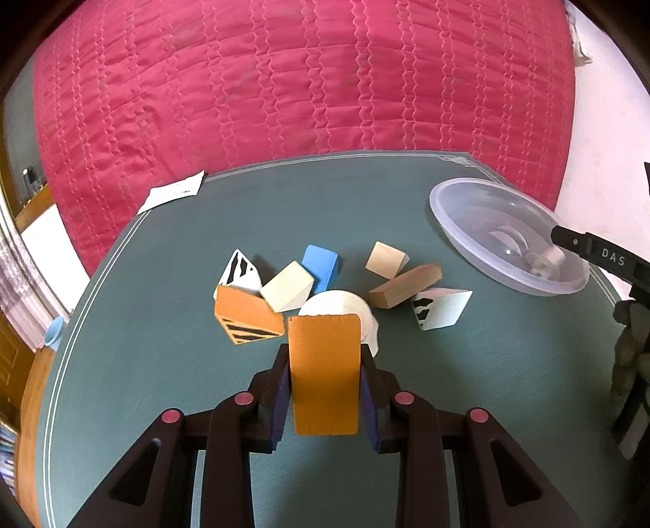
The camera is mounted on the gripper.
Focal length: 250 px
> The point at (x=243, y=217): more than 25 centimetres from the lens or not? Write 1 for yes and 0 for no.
1
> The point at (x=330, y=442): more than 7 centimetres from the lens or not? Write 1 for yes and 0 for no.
1
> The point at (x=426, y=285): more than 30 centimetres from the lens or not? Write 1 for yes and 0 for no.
0
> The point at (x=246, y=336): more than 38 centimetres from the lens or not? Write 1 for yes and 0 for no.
0
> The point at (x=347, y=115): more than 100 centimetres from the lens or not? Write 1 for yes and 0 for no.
0
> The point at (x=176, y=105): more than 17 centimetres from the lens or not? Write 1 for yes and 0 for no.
1
